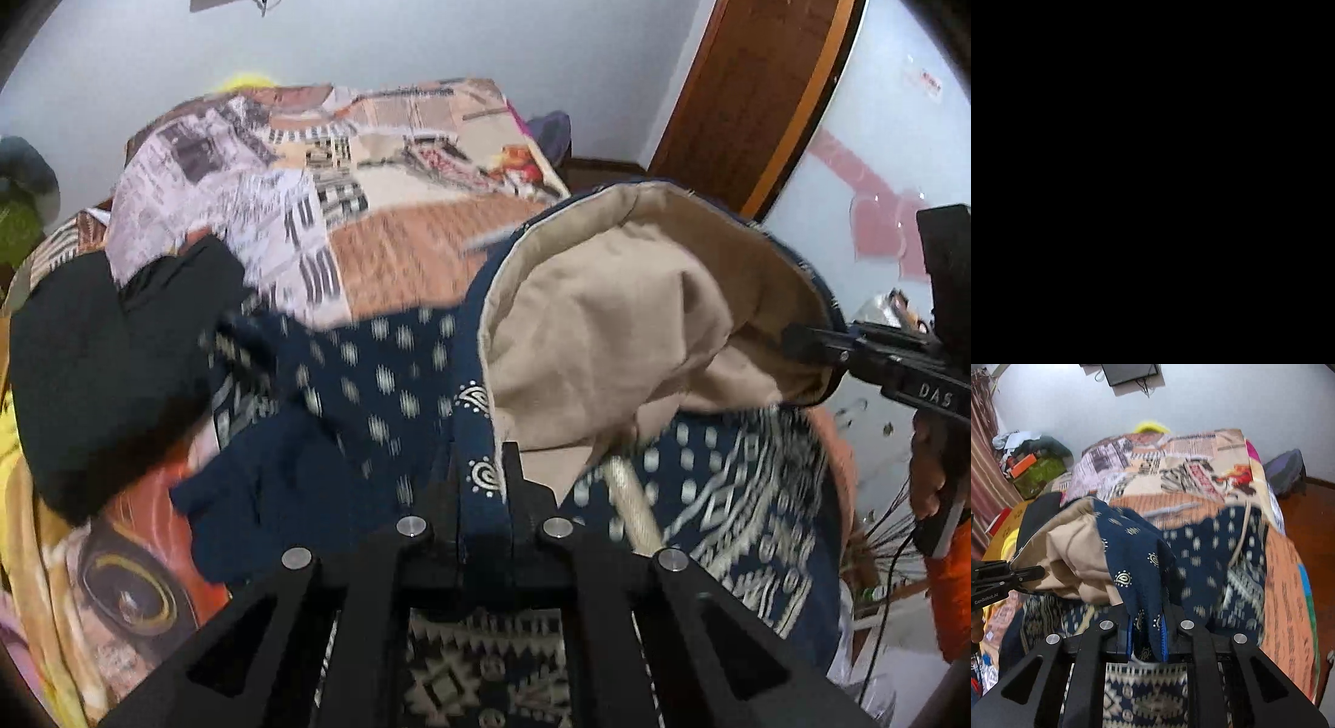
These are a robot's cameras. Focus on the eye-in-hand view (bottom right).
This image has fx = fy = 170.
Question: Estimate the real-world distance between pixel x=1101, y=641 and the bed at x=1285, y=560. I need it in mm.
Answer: 291 mm

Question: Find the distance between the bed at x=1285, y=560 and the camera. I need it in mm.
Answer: 223 mm

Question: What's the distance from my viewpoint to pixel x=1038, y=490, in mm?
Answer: 1344 mm

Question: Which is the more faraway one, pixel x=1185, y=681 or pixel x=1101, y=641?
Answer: Pixel x=1185, y=681

